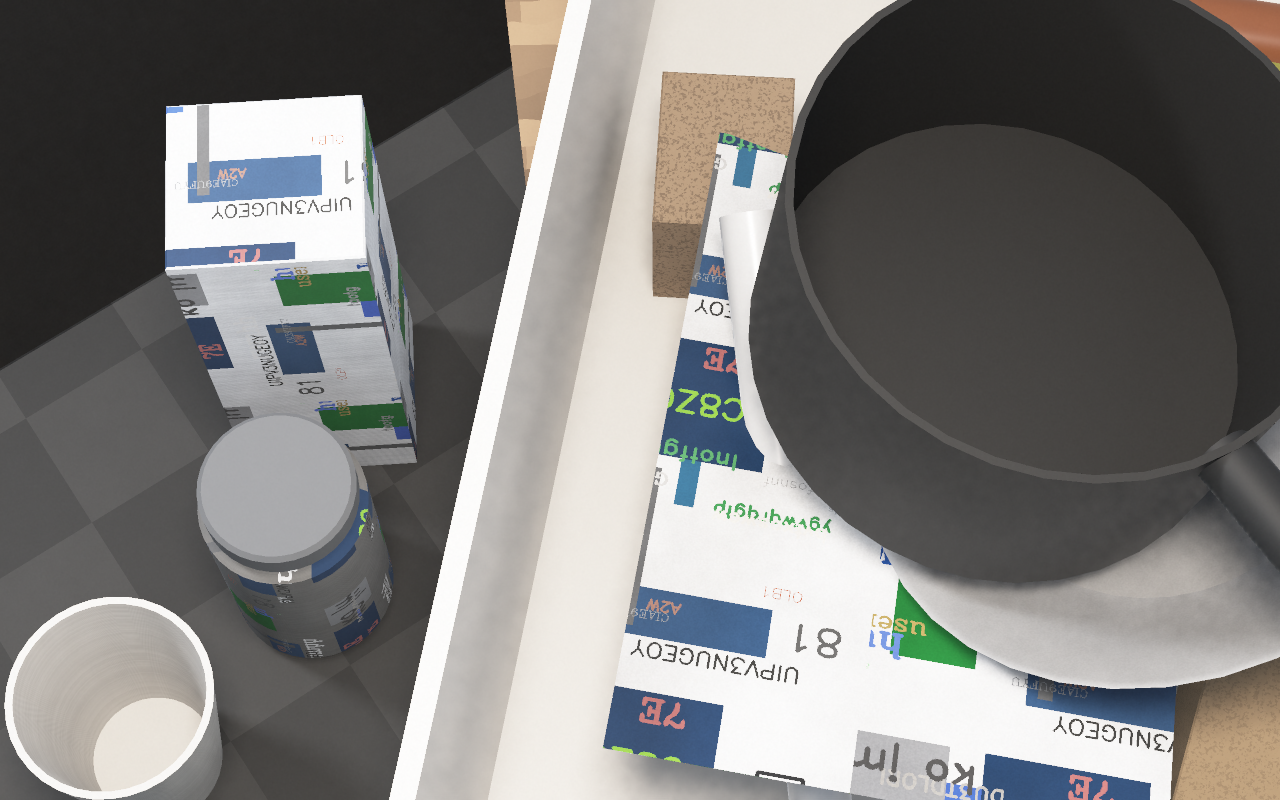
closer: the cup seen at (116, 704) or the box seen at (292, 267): The box.
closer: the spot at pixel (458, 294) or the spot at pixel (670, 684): The spot at pixel (670, 684).
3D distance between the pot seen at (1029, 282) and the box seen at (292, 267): 285 mm.
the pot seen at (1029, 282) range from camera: 996 mm.
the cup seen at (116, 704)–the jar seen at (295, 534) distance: 152 mm.
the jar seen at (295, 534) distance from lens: 989 mm.
